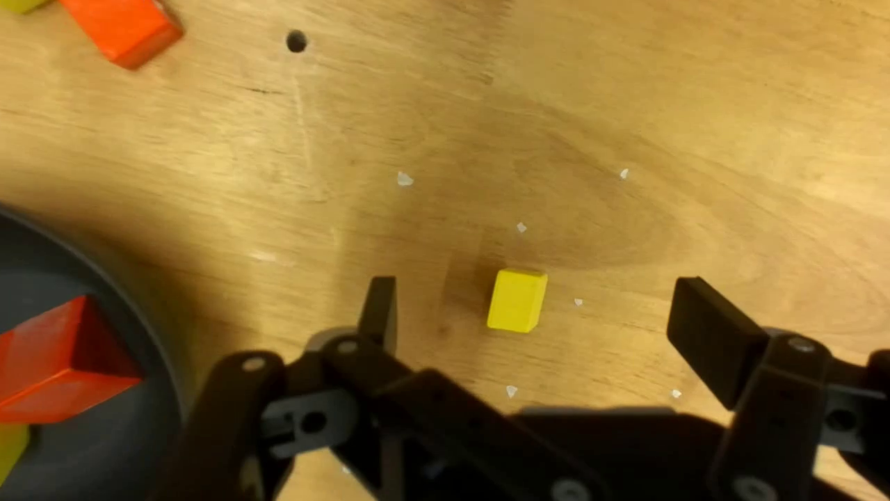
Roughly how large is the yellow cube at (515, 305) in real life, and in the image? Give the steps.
Actual span ≈ 2.9 cm
Endpoints: (511, 331), (522, 270)
Apparent span = √((522 - 511)² + (331 - 270)²) = 62 px
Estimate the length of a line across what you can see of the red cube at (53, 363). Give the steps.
Actual span ≈ 4.6 cm
Endpoints: (32, 318), (77, 413)
Apparent span = √((77 - 32)² + (413 - 318)²) = 105 px
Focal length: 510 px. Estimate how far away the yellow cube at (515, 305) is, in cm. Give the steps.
Distance from the camera = focal length × actual span / apparent span = 510 × 2.9 / 62 = 23.9 cm
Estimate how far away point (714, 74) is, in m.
0.256
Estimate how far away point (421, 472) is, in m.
0.100
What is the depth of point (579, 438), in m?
0.088
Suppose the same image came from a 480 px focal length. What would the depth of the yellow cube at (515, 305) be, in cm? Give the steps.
Distance from the camera = focal length × actual span / apparent span = 480 × 2.9 / 62 = 22.5 cm
